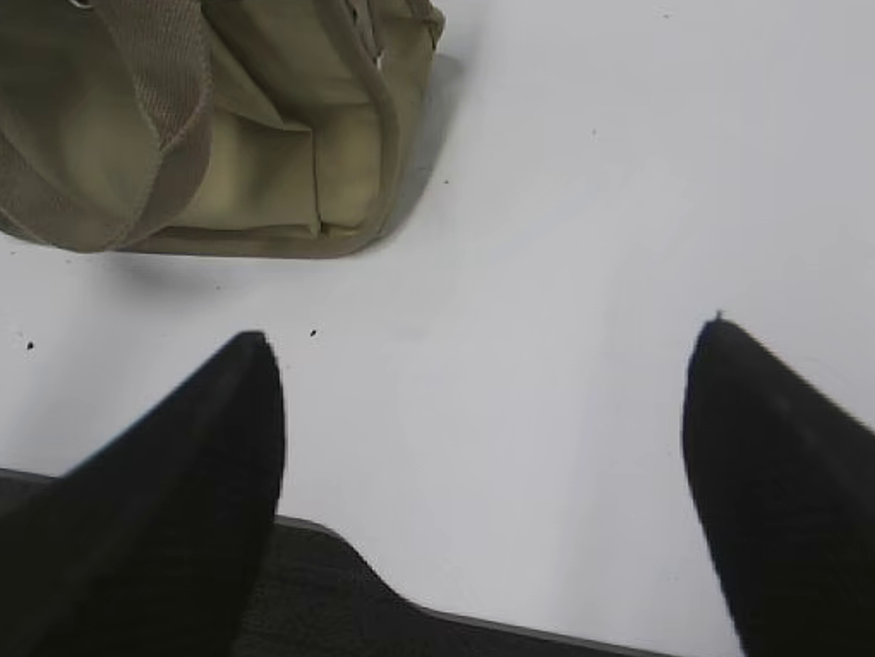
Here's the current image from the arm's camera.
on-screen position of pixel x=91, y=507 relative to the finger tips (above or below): below
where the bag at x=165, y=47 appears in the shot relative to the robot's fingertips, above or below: above
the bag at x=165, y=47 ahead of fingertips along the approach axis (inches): 8.2
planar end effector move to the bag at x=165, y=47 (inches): 4.4 left, then 0.1 up
